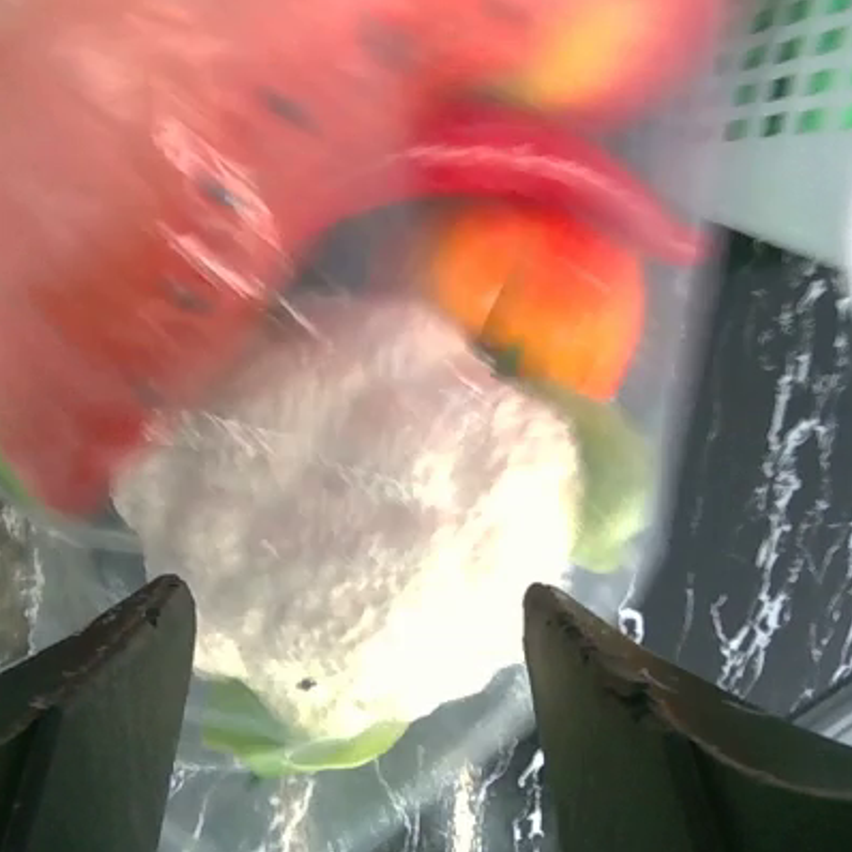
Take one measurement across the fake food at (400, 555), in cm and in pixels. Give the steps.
Physical size ≈ 9.1 cm
Endpoints: (270, 350), (484, 686)
Apparent size = √((484 − 270)² + (686 − 350)²) = 398 px
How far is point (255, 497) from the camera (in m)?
0.170
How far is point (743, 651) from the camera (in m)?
0.490
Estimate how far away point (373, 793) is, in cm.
33.1
